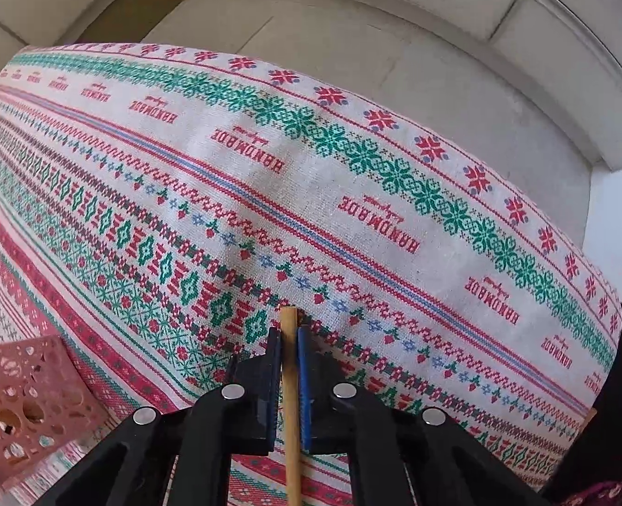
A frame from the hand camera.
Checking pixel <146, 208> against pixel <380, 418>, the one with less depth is pixel <380, 418>.
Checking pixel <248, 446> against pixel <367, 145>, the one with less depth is pixel <248, 446>.
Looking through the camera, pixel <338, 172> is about 11 cm away.
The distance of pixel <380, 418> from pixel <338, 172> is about 9 cm.
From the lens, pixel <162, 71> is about 12 cm away.
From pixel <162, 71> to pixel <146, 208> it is 8 cm.
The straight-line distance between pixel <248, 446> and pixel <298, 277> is 6 cm.
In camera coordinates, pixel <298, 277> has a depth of 11 cm.
